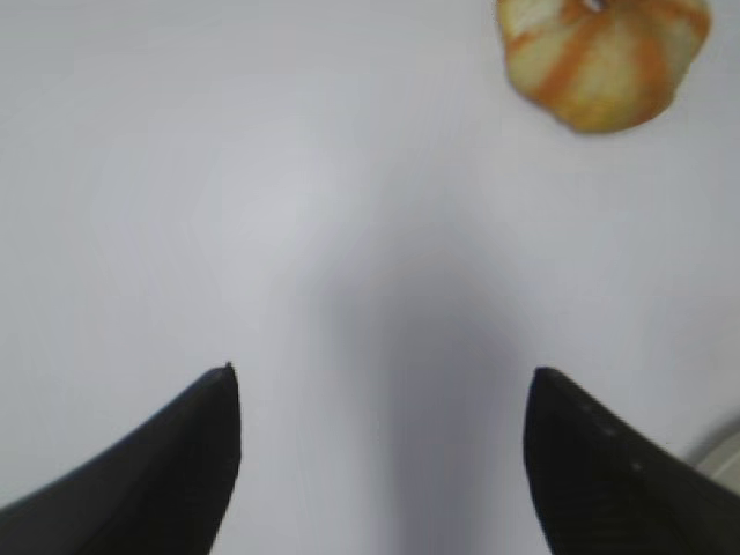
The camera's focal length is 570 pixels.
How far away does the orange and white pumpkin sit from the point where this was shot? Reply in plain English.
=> Its depth is about 27.2 cm.
